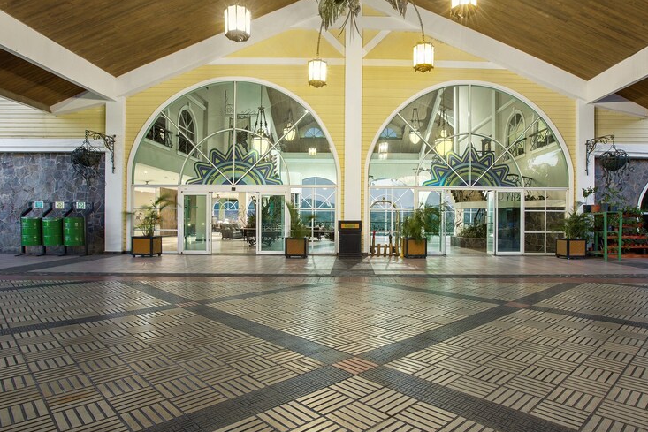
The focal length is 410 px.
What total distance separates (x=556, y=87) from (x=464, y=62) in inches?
113

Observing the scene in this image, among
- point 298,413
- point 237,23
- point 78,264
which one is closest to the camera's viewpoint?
point 298,413

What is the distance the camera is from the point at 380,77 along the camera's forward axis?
13.0 m

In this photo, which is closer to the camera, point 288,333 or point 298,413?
point 298,413

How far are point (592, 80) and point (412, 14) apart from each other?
5.67 metres

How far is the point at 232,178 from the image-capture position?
44.0 ft

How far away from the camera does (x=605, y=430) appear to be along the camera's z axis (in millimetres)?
2042

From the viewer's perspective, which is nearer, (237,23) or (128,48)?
(237,23)

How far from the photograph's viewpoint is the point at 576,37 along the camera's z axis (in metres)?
9.75

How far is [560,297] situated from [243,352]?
468 cm

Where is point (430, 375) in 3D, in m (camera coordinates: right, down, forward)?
(0.75, 1.12, 2.83)

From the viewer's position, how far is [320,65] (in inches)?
354

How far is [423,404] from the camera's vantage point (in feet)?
7.88

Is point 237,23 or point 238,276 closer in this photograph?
point 237,23

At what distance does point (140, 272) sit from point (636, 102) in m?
14.2

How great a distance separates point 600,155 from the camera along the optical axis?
12.3 meters

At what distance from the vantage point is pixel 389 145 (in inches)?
510

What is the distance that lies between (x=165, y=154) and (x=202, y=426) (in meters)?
12.6

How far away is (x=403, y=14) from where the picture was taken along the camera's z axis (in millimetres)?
5816

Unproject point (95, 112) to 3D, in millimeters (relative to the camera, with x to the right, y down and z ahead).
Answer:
(-7132, -3257, 13706)

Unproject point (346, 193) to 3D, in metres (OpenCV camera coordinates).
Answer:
(0.72, -0.71, 12.75)

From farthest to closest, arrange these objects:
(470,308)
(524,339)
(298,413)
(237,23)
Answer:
(237,23) > (470,308) > (524,339) > (298,413)

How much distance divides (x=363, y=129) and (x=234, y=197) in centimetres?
469
